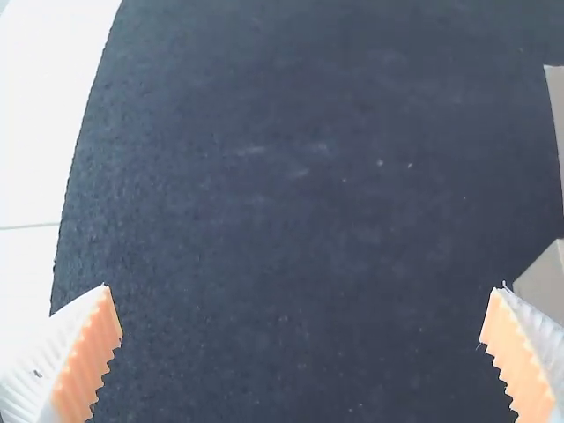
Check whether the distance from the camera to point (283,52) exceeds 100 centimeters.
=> No.
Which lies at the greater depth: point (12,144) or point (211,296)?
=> Point (12,144).
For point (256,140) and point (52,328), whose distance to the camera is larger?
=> Point (256,140).
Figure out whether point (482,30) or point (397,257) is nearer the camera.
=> Point (397,257).
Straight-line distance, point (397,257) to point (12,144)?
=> 41.7 centimeters.
